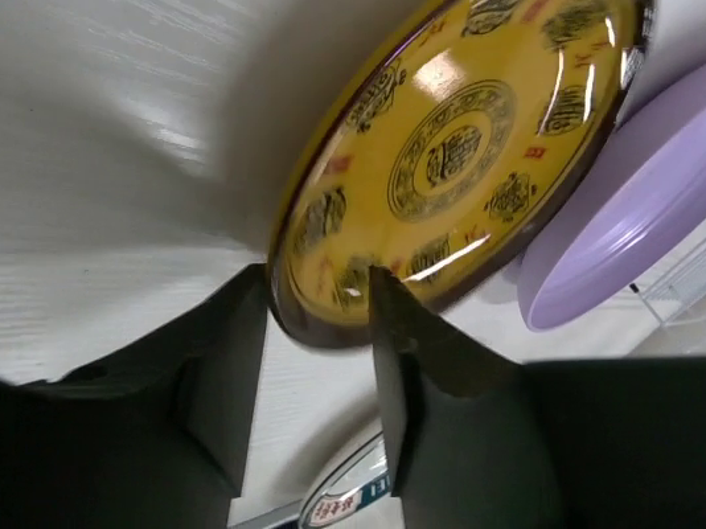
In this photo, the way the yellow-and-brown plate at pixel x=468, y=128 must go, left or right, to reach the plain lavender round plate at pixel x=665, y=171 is right.
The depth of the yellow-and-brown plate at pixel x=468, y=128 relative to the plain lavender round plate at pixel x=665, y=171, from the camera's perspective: closer.
